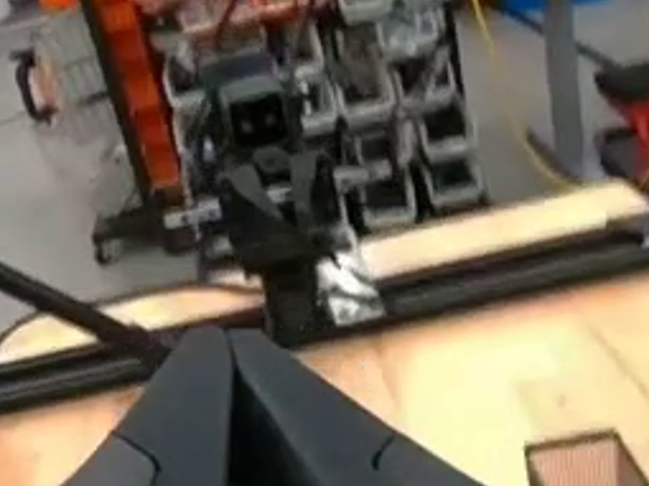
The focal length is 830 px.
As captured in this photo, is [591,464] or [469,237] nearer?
[591,464]

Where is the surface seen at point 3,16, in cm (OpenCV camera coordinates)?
(-215.9, -153.9, 521.3)

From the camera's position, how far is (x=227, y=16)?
2.276 meters

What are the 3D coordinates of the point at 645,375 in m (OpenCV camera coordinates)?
(0.243, 0.103, 0.716)

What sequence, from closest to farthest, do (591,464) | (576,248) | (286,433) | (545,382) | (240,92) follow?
(286,433), (591,464), (240,92), (545,382), (576,248)

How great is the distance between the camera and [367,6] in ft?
7.339

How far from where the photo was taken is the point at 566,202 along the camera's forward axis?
3.189 feet

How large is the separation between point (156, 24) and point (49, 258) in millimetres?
1081

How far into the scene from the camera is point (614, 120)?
2.915 m

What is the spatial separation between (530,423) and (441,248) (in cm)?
27.7

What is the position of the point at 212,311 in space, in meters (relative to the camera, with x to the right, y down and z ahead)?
(-0.124, 0.074, 0.886)

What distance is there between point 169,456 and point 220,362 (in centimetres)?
2.5

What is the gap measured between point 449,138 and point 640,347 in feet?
5.868

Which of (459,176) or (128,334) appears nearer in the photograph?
(128,334)

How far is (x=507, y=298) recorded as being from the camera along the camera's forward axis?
0.834 metres

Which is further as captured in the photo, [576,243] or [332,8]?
[332,8]

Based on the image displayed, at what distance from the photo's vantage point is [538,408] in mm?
701

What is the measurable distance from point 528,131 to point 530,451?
266.7 cm

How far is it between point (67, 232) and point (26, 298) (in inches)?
98.29

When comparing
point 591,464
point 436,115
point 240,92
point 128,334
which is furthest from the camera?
point 436,115

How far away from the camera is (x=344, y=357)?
2.627 feet

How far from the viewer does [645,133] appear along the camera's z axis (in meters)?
2.549

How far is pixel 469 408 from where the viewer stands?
712 mm
